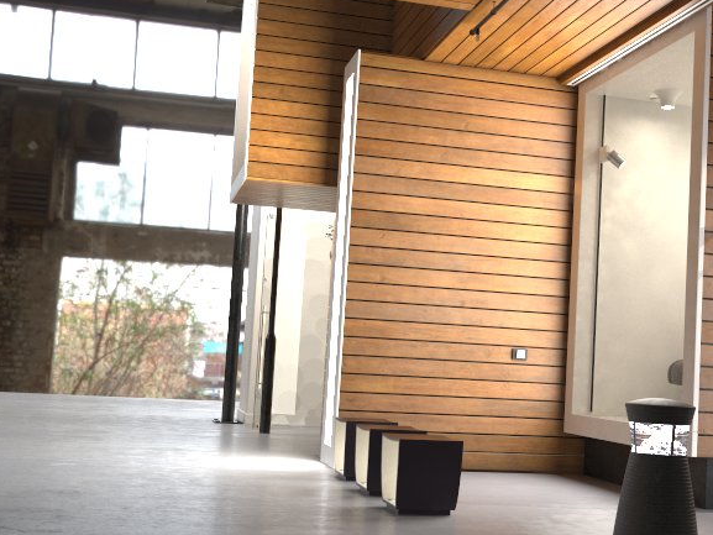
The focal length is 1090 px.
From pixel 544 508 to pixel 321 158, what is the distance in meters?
4.09

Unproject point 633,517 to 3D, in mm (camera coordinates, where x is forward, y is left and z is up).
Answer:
(4027, -1036, -936)

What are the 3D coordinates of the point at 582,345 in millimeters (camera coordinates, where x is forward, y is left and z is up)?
(8147, -1705, -588)

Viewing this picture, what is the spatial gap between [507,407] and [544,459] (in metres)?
0.49

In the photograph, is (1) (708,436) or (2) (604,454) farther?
(2) (604,454)

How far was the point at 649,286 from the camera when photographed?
27.2 ft

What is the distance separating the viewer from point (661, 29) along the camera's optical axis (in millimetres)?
6879

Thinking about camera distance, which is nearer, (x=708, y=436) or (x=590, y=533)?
(x=590, y=533)

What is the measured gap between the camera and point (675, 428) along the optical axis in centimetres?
404

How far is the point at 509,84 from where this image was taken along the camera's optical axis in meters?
8.39

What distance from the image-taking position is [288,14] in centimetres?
930

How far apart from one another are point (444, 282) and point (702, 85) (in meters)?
2.53

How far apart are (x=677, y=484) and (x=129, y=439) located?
650 centimetres

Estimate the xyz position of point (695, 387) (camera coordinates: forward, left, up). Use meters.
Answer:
(6.29, -1.99, -0.70)

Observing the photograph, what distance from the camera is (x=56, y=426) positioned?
1071cm

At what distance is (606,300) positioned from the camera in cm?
821

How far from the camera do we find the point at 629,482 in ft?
13.4

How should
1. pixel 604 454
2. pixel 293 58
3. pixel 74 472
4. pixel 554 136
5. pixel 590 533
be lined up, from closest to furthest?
pixel 590 533, pixel 74 472, pixel 604 454, pixel 554 136, pixel 293 58

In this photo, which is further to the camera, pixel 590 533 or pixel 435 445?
pixel 435 445

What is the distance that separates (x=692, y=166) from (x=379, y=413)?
115 inches

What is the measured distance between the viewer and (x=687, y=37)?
22.2ft

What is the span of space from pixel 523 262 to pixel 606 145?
111 cm

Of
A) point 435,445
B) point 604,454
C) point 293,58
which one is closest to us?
point 435,445
